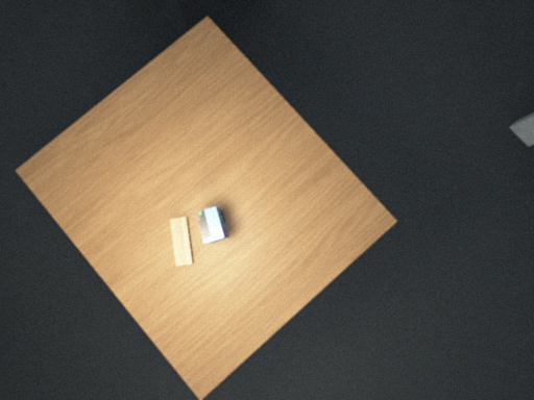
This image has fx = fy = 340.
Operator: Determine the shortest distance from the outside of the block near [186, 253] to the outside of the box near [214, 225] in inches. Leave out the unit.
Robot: 2
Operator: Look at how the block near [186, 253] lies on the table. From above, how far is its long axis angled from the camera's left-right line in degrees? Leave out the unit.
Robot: 81
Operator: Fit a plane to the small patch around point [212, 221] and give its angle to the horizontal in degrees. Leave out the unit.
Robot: 1
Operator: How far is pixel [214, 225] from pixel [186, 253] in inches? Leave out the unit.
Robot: 6
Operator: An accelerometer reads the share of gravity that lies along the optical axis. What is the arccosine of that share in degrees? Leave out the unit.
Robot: 7
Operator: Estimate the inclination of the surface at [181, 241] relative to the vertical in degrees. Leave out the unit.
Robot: 90
